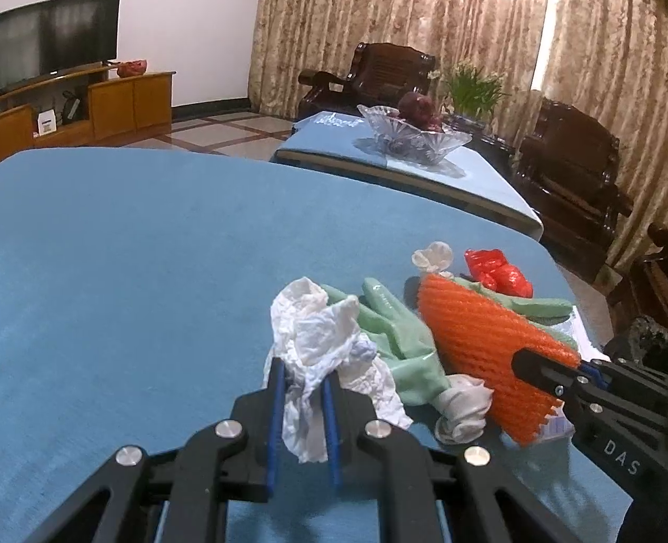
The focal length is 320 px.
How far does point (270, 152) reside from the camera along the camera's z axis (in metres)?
2.203

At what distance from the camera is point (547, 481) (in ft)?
0.507

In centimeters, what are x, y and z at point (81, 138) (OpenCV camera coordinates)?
(-190.0, -108.0, 177.9)

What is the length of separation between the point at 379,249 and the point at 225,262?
6.34 inches

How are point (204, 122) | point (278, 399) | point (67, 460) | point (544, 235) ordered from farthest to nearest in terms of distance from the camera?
point (204, 122) → point (544, 235) → point (67, 460) → point (278, 399)

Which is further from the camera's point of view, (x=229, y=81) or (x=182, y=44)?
(x=229, y=81)

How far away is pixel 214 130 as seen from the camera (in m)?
2.578

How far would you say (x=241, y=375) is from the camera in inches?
7.56

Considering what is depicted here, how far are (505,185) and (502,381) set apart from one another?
2.358 feet

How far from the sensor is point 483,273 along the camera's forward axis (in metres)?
0.294

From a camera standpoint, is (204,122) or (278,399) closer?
(278,399)

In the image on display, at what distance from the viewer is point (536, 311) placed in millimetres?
236

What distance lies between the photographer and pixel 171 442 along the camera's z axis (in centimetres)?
14.4

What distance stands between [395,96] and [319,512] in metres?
2.239

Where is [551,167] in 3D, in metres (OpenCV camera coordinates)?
(1.626, -0.784, 1.912)

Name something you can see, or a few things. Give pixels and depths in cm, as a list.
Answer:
- blue table [89, 286]: 22.3 cm

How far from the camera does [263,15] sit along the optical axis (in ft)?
9.377

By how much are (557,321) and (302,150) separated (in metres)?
0.531
